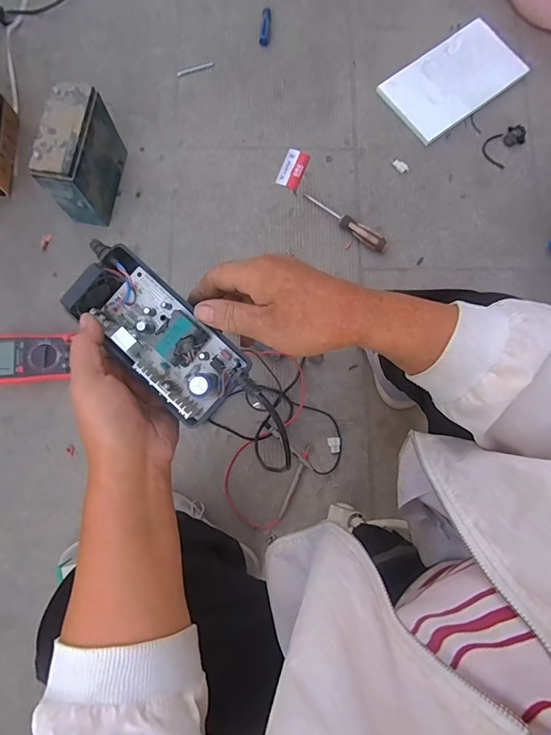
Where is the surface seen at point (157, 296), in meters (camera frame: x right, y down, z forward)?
(-0.095, -0.058, 0.327)

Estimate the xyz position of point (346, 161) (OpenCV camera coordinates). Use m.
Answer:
(0.156, -0.454, 0.892)

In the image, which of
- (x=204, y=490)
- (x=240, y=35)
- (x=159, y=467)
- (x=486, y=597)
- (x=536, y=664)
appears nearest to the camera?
(x=536, y=664)

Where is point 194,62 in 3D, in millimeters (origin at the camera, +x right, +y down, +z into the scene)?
(-185, -699, 928)

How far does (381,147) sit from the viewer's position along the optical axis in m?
0.90

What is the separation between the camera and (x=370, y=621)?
0.802ft

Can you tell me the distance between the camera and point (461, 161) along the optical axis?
905 millimetres

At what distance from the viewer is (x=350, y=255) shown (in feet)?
2.80

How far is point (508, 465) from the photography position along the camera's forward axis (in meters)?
0.27

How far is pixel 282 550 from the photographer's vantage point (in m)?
0.43

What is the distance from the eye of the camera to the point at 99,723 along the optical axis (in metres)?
0.23

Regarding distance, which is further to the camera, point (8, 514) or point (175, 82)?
point (175, 82)

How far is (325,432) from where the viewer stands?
0.79 meters

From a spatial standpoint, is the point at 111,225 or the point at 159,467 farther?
the point at 111,225

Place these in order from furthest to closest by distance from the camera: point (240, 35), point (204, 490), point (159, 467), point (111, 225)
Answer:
point (240, 35), point (111, 225), point (204, 490), point (159, 467)

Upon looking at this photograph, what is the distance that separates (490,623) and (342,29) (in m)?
1.20

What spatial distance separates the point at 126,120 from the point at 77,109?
222mm

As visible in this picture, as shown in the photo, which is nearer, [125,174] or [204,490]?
[204,490]

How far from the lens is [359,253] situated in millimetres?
857

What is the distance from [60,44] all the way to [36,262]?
540 mm

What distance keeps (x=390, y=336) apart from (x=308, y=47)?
39.40 inches

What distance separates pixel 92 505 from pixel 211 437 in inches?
20.47
